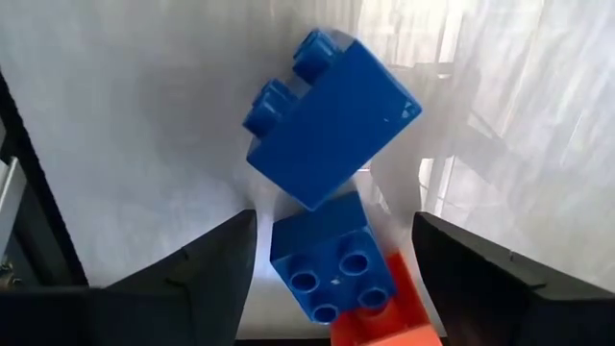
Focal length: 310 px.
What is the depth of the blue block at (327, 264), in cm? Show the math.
True size ≈ 2.7 cm
Edge pixels: (285, 282), (376, 245)
Size in the image = √((376 − 285)² + (282 − 245)²) = 98 px
Depth = focal length × true size / size in the image = 310 × 2.7 / 98 = 8.5 cm
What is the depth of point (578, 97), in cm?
8.8
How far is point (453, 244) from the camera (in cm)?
8.3
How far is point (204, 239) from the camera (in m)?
0.080
